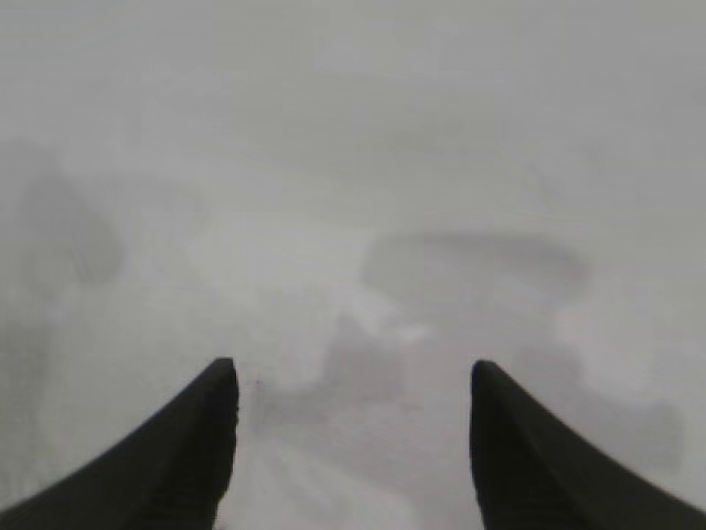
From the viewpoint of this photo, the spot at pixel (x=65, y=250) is 11 in away.
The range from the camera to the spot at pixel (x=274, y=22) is 11 in.
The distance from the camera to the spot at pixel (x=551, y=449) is 3 in.
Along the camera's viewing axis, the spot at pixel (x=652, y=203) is 9 in out.
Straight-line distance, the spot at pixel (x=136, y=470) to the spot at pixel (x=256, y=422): 7 in.
